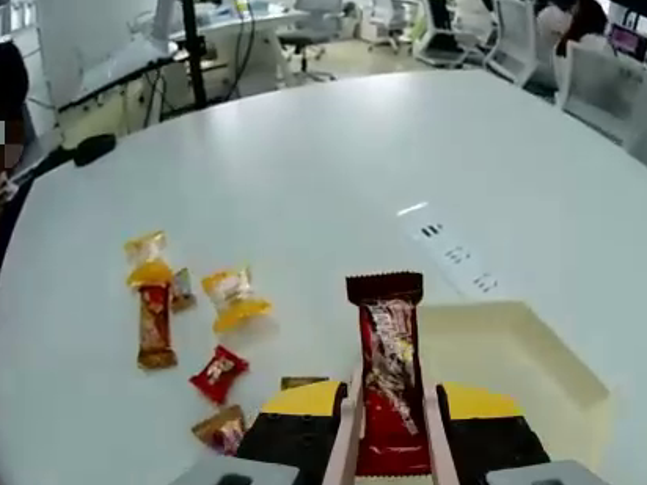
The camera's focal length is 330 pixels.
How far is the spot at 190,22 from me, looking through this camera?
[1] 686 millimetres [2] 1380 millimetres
[1] 686 millimetres
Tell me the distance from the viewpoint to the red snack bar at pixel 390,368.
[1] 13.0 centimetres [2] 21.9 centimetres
[1] 13.0 centimetres
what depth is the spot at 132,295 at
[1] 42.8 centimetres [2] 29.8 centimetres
[2] 29.8 centimetres
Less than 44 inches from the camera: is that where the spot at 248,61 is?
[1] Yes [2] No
[2] No
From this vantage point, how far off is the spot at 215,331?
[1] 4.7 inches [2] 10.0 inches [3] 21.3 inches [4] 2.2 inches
[2] 10.0 inches
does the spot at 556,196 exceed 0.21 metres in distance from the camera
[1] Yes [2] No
[1] Yes
